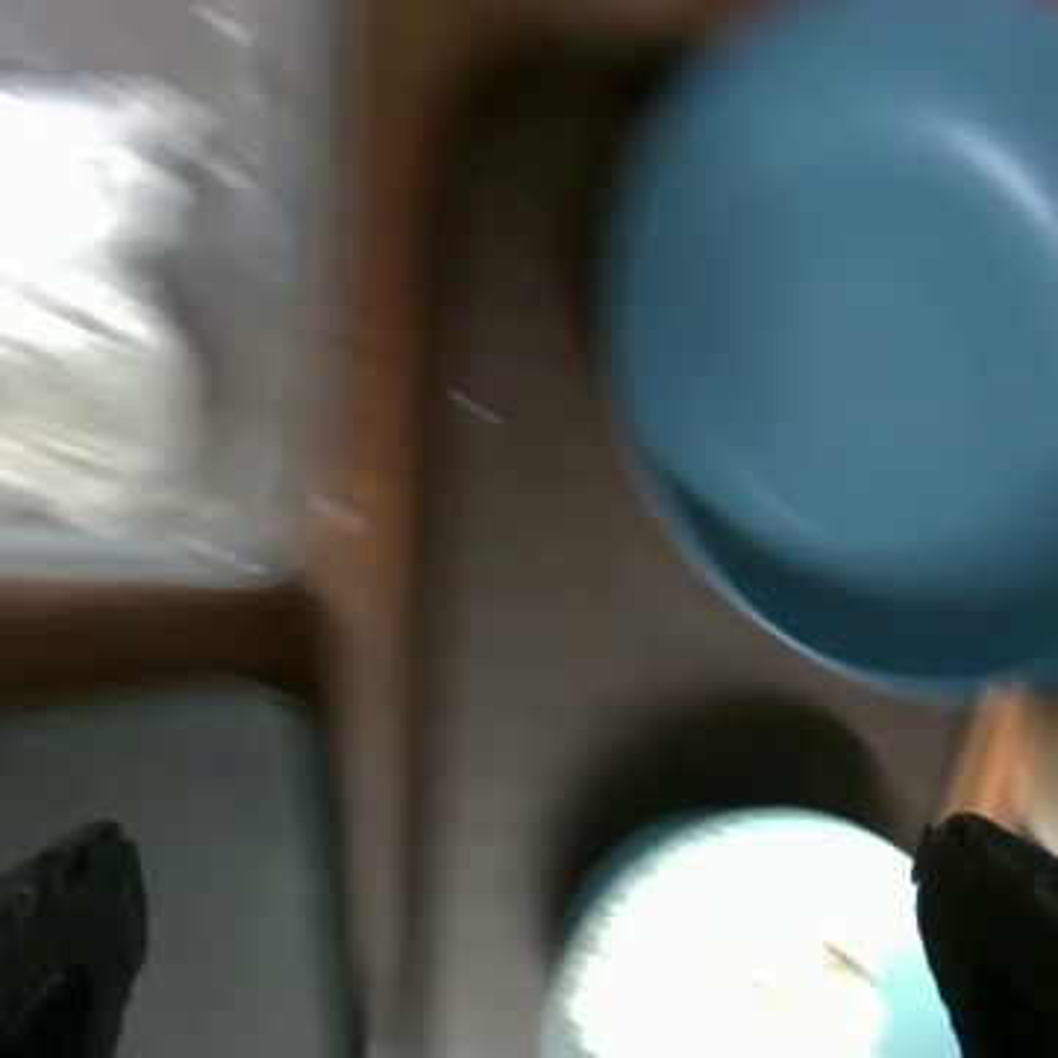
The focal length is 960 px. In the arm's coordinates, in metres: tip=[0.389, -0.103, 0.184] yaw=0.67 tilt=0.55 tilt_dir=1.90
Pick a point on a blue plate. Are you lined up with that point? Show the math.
Blue plate: pixel (938, 318)
Spot straight below the gripper: (391, 681)
Error right in the image ≈ 0.174 m
Error up in the image ≈ 0.117 m
Image right, in the arm's axes = (cos(yaw), sin(yaw)) = (cos(0.67), sin(0.67)) = (0.784, 0.621)
Image up, in the arm's axes = (-sin(yaw), cos(yaw)) = (-0.621, 0.784)
Move = error right * image right + error up * image up = 0.174 * (0.784, 0.621) + 0.117 * (-0.621, 0.784) = (0.064, 0.200) m
Goal = tip + move = (0.389, -0.103) + (0.064, 0.200) = (0.453, 0.097) m
Length of the move = sqrt(0.064^2 + 0.200^2) = 0.210 m
Lined up (within 0.02 m)? 0.210 >= 0.02, so no
